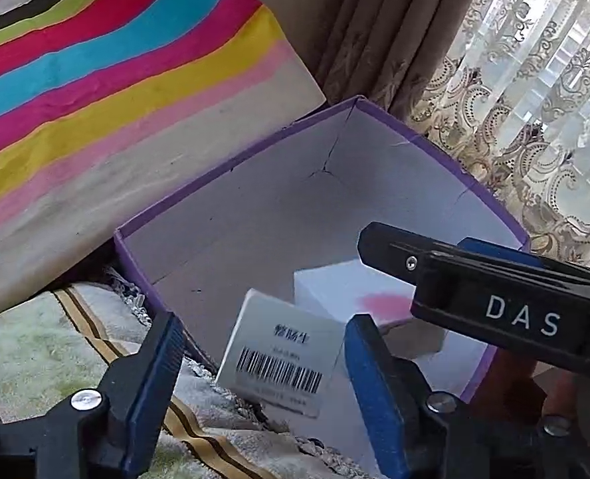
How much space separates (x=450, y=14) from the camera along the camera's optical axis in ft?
2.575

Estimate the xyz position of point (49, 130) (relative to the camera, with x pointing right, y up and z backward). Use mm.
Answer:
(-189, 83, -268)

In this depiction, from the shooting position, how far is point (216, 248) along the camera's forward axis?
373mm

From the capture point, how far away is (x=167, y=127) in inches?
12.13

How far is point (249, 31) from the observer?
392mm

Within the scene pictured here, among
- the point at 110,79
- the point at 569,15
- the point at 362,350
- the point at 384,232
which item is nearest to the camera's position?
the point at 362,350

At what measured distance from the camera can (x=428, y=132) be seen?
1.166 meters

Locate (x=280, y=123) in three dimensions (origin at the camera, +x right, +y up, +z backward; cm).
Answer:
(-1.2, 10.2, -35.0)

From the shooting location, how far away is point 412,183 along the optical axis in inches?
16.57

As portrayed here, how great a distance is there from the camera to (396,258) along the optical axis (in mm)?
148

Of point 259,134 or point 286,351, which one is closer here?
point 286,351

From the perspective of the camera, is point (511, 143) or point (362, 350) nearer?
point (362, 350)

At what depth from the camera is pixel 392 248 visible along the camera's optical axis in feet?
0.496

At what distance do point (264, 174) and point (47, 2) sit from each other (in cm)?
35.8

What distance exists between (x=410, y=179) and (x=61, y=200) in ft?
1.096

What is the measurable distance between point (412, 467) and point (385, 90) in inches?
39.84

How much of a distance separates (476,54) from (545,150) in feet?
1.012
